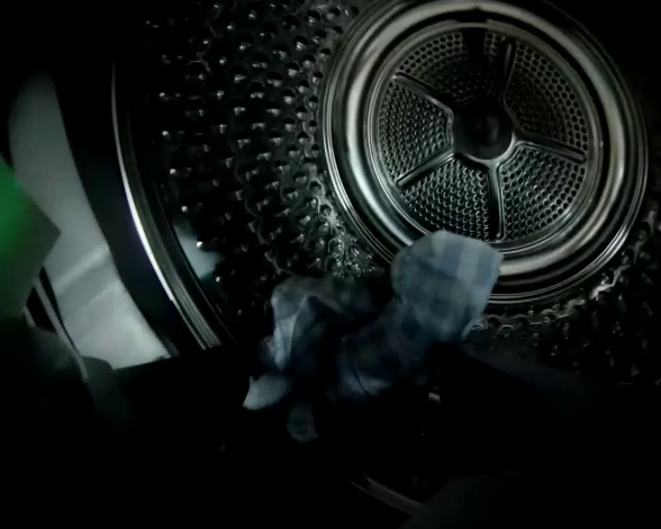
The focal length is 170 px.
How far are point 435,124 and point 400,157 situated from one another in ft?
0.286

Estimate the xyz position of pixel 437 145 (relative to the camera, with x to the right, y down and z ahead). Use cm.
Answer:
(18.2, -20.5, 22.5)

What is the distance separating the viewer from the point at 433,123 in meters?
0.208

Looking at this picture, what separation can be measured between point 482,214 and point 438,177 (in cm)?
10.2

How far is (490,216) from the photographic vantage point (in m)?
0.217

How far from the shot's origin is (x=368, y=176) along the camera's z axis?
312 mm

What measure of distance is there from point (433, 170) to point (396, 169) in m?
0.072

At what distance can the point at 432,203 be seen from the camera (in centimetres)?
28.2

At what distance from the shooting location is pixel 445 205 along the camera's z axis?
0.873 feet

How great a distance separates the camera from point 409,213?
0.320 m

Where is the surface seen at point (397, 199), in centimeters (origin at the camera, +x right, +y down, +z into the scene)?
(13.6, -13.3, 32.0)

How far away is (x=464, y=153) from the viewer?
0.201 m

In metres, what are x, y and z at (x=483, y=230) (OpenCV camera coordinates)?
(0.273, -0.062, 0.235)

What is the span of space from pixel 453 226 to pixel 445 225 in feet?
0.050

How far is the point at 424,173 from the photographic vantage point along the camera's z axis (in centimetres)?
26.4

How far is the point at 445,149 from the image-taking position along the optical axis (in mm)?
219
